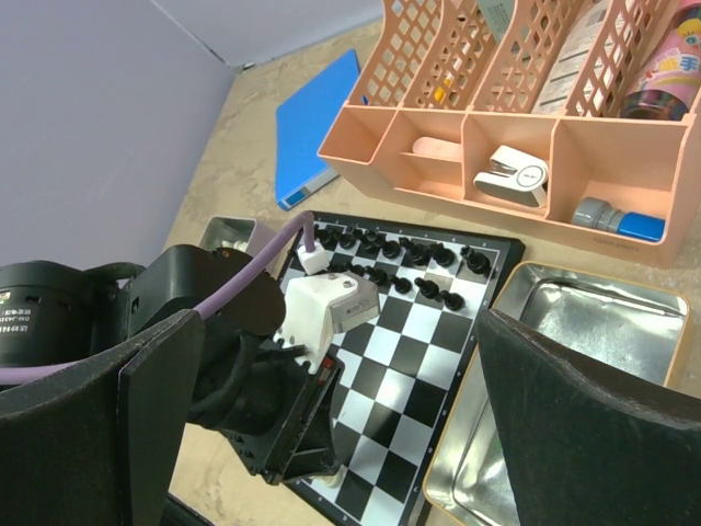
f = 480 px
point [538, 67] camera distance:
18 in
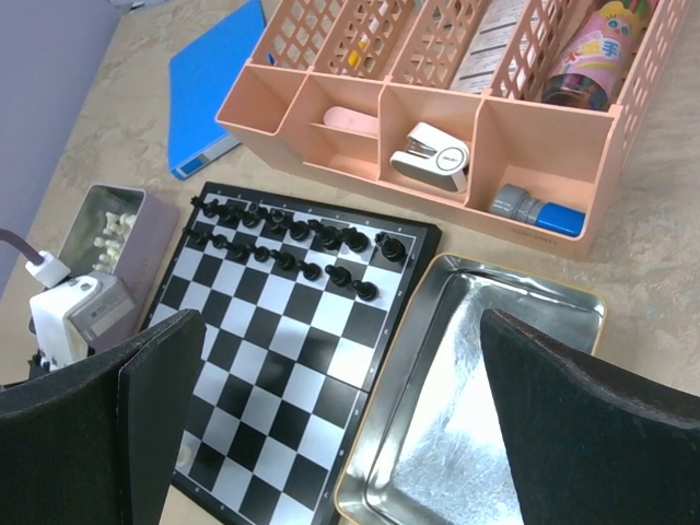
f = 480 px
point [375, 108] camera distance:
16 in
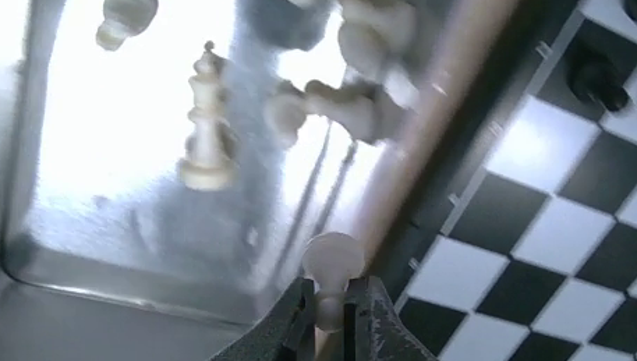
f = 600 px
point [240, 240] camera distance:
10 in
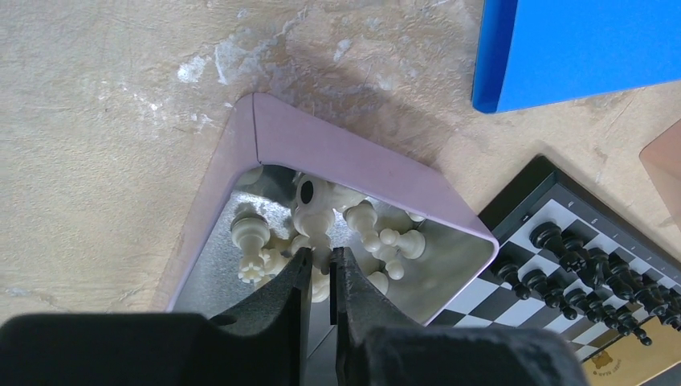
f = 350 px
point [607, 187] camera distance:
9 in
